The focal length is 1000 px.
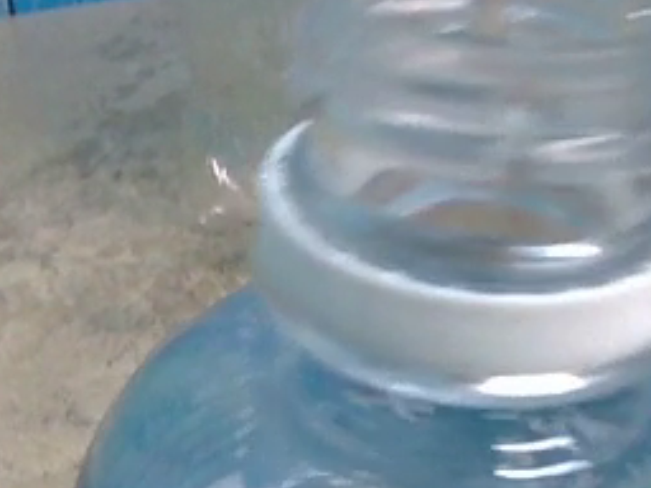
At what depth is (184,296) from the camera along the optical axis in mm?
306

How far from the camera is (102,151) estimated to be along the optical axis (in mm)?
383

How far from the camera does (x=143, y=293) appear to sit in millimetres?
307

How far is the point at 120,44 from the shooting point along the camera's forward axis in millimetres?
470

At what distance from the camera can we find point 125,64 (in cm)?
45.1
